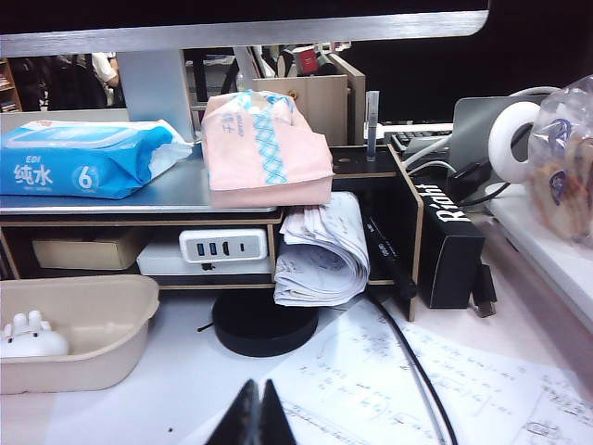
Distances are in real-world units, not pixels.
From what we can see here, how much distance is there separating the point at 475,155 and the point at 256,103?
1.116 ft

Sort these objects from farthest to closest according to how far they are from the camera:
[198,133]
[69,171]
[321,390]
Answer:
[198,133] → [69,171] → [321,390]

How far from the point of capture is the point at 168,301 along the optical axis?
0.441m

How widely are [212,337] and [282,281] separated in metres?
0.093

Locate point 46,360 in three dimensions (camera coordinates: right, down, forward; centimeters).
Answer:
(-18.2, 9.9, 30.1)

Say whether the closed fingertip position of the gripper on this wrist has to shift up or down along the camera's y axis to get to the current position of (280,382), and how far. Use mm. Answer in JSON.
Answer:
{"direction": "down", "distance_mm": 90}

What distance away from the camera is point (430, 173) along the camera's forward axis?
0.654 m

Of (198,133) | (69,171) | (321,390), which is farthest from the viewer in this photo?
(198,133)

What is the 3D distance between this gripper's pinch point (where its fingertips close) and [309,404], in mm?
237

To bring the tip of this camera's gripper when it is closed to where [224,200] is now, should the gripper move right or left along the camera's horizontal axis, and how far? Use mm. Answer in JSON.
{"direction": "left", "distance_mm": 54}

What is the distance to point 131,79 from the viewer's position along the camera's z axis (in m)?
0.478

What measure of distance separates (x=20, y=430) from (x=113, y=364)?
0.073 metres

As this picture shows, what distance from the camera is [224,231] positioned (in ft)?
1.225

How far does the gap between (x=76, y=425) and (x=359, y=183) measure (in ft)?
1.043

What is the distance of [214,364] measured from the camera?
35.3 centimetres

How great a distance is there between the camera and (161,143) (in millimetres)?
426

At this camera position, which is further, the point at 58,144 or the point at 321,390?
the point at 58,144

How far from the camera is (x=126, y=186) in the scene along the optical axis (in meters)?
0.379

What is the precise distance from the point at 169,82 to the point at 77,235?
19.5cm

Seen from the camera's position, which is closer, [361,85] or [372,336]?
[372,336]

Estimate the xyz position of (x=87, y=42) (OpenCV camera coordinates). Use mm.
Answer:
(-192, -160, 379)

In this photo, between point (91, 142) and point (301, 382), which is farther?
point (91, 142)

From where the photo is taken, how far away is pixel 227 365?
13.82 inches

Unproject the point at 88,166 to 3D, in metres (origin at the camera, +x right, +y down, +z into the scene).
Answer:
(-0.185, -0.048, 0.368)

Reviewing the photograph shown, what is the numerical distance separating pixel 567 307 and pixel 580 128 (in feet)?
0.562

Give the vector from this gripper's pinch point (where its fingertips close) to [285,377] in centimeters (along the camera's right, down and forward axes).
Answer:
(-0.4, 8.7, 24.0)

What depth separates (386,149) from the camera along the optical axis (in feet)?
1.660
